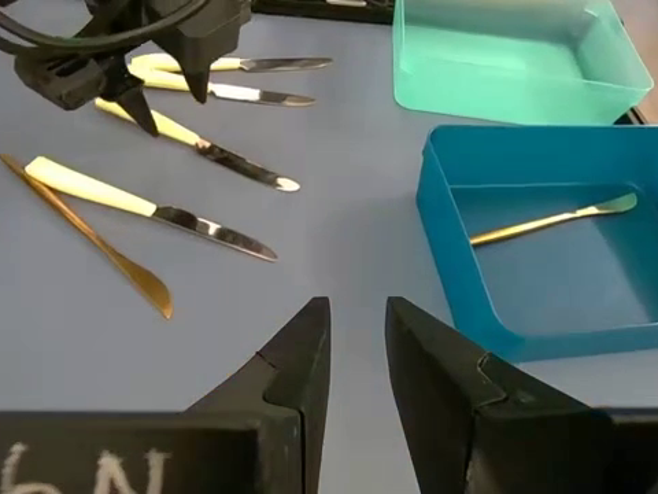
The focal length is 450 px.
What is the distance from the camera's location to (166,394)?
11.07 inches

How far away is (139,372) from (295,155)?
0.749 ft

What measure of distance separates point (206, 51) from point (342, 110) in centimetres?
18.9

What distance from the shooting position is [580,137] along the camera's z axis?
38.8 cm

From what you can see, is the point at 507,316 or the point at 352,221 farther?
the point at 352,221

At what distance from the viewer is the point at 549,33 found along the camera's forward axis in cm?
57.2

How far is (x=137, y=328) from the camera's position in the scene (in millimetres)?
302

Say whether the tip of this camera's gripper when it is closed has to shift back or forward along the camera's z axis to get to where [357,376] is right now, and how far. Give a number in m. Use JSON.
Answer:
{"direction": "forward", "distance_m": 0.193}

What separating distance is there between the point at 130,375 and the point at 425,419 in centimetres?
25.6

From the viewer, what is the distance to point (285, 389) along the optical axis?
0.063 m

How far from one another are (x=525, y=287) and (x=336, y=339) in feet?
0.531

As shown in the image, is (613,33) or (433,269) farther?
(613,33)

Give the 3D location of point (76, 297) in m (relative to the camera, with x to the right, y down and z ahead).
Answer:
(-0.177, 0.035, 0.309)

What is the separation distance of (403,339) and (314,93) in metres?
0.421

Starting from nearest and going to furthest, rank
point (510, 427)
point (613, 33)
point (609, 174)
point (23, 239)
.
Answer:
point (510, 427)
point (23, 239)
point (609, 174)
point (613, 33)

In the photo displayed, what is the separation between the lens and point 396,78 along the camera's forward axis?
0.454 meters

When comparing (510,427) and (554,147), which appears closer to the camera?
(510,427)

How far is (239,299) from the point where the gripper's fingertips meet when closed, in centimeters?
22.8

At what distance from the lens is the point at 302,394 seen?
0.062 m

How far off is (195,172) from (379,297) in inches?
7.55

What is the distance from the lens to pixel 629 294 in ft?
1.202

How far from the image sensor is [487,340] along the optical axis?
292 mm

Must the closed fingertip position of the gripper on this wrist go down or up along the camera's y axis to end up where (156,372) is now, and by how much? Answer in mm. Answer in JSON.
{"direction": "down", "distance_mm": 63}

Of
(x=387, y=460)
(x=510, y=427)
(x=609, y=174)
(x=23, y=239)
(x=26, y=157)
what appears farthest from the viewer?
(x=609, y=174)

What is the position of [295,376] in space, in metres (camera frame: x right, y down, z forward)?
(-0.005, 0.019, 0.067)

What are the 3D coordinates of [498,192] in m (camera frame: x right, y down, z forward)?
(0.158, -0.050, 0.416)

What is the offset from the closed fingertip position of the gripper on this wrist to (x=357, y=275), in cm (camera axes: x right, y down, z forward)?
(1.2, 0.4, 23.8)
